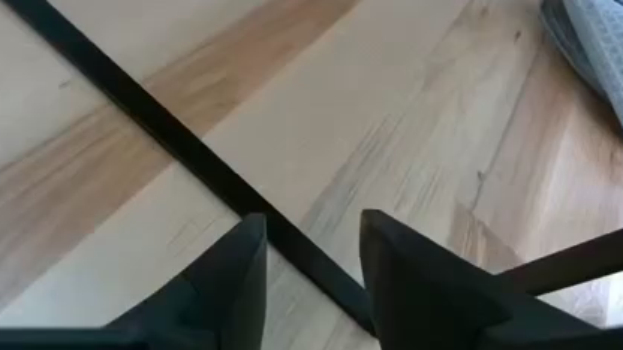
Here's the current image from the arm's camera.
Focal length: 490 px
<question>Distance to pixel (53, 69) exceeds distance to pixel (59, 271) by how much?
(A) 2.3 cm
(B) 0.7 cm
(C) 4.2 cm
(D) 1.2 cm</question>
<answer>(A) 2.3 cm</answer>
<question>Identify whichever of pixel (249, 147) and pixel (6, 298) lies farther from the camera.
(A) pixel (249, 147)
(B) pixel (6, 298)</question>
<answer>(A) pixel (249, 147)</answer>
<question>Tell me the distance from the viewpoint to pixel (174, 214).
(A) 28.9 cm
(B) 3.6 cm
(C) 7.2 cm
(D) 14.4 cm</question>
<answer>(D) 14.4 cm</answer>
<question>Quick one: depth of pixel (306, 133)?
(A) 38.2 cm
(B) 18.6 cm</question>
<answer>(B) 18.6 cm</answer>
<question>Please report the distance between the lens and pixel (6, 341).
(A) 1.7 cm
(B) 6.6 cm
(C) 3.4 cm</question>
<answer>(C) 3.4 cm</answer>
<question>Quick check: how far is pixel (306, 133) from pixel (6, 341)?
(A) 10.2 cm
(B) 15.6 cm</question>
<answer>(B) 15.6 cm</answer>
